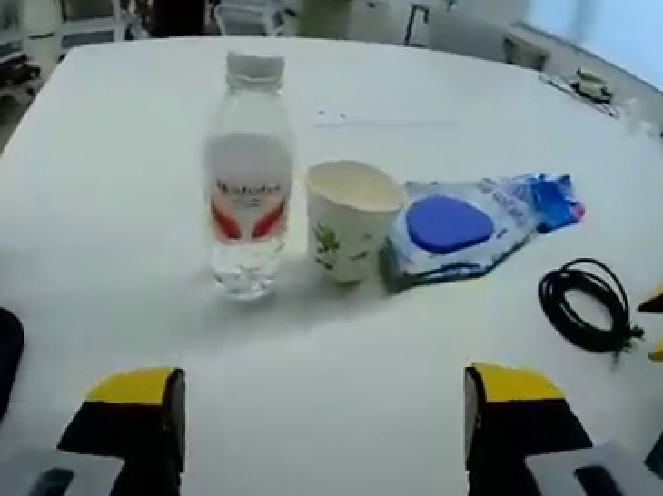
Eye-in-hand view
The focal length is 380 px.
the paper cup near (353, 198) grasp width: 2.3 in
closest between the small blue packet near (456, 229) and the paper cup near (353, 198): the paper cup
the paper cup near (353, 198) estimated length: 3.7 in
